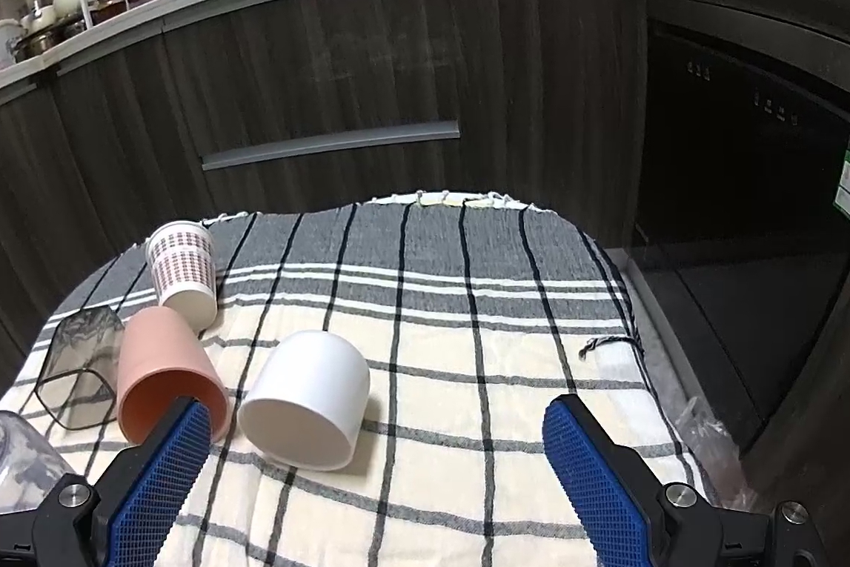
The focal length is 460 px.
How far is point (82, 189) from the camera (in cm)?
104.6
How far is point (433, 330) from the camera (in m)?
0.343
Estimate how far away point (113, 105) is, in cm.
92.2
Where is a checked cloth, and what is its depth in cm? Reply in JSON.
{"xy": [444, 545], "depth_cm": 20.5}
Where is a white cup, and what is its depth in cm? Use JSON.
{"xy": [310, 396], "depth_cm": 22.7}
